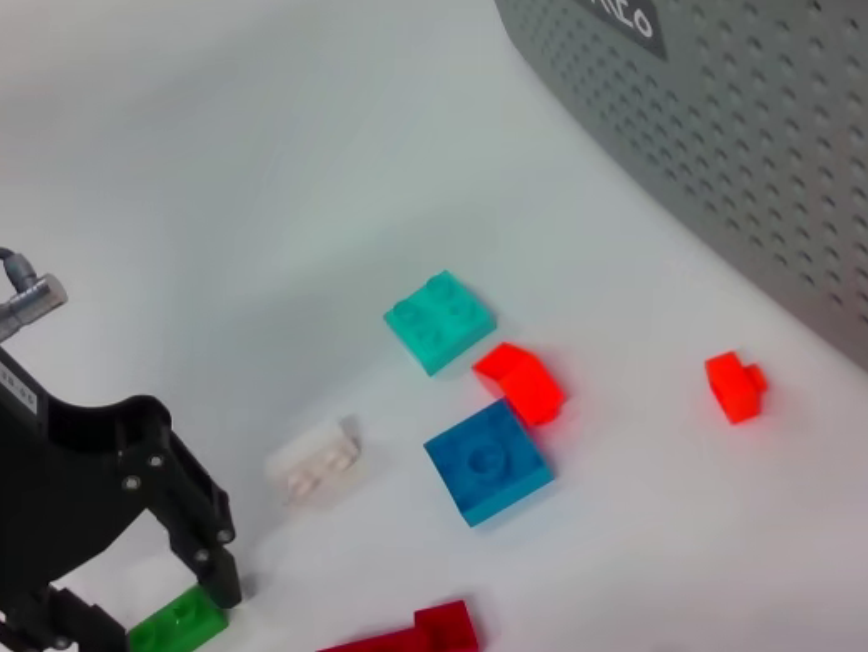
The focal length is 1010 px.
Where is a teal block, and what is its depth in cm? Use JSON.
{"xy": [440, 320], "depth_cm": 37.8}
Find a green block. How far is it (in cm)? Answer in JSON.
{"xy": [194, 619], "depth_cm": 33.9}
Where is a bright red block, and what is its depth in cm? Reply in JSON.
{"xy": [445, 624], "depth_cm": 30.5}
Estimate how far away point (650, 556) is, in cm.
30.3
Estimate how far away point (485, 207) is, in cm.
41.6
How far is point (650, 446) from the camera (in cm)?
32.4
